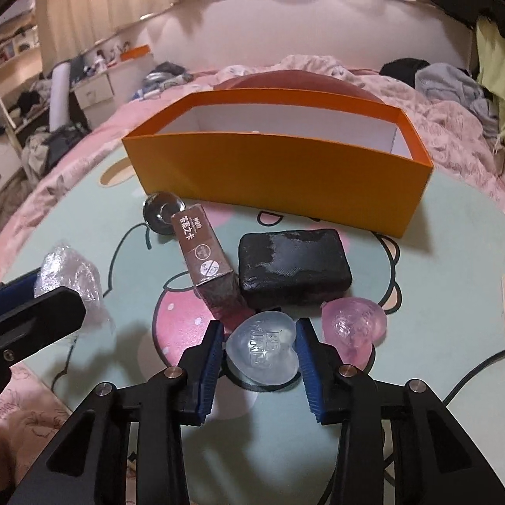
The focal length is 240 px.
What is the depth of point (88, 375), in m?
0.115
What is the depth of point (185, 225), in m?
0.126
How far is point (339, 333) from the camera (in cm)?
11.3
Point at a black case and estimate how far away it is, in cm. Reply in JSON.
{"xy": [301, 267], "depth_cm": 12.1}
